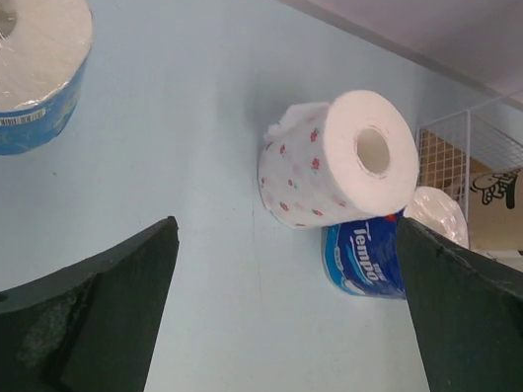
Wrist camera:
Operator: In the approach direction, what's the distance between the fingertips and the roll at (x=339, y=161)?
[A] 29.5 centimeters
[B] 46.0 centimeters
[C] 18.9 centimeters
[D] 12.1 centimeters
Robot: [D]
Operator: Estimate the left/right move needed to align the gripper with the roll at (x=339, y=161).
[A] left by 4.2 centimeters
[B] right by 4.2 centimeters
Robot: [B]
